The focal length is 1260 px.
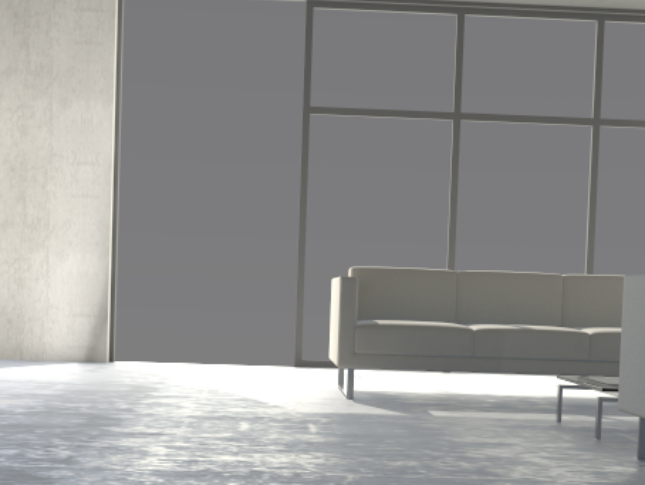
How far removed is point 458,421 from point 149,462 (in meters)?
1.87

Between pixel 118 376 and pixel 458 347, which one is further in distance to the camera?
pixel 118 376

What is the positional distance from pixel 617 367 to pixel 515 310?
0.75 m

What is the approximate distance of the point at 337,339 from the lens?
20.0 ft

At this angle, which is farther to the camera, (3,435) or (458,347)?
(458,347)

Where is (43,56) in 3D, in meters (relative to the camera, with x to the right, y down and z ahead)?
(-1.83, -1.21, 8.41)

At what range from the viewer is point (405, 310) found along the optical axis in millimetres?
6660

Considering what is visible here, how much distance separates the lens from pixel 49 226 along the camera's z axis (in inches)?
329

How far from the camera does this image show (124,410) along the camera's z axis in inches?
201

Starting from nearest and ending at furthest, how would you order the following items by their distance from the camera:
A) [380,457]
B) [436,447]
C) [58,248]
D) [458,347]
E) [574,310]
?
1. [380,457]
2. [436,447]
3. [458,347]
4. [574,310]
5. [58,248]

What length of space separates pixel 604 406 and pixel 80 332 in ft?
12.2

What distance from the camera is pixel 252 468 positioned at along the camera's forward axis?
3.52 metres

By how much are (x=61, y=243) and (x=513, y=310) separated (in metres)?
3.23

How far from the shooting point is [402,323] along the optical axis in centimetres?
608

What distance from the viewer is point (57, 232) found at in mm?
8374

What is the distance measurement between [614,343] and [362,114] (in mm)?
3115

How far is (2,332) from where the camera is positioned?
8.33 metres

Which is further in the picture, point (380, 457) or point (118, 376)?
point (118, 376)

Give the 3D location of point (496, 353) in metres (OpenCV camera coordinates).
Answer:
(0.84, 0.54, 6.07)

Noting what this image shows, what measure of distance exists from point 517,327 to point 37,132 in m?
3.80

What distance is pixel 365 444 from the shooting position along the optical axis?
13.8 ft

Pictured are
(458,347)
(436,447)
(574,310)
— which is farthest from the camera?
(574,310)

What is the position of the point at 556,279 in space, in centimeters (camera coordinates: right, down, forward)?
(124, 20, 671)
